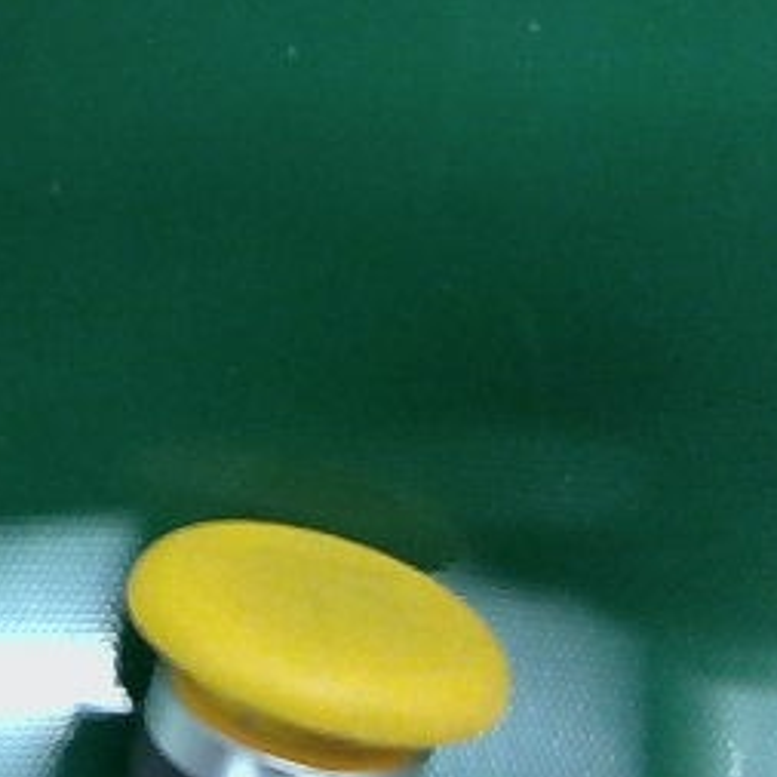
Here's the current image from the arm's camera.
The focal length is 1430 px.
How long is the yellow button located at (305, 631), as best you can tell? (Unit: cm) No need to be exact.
4
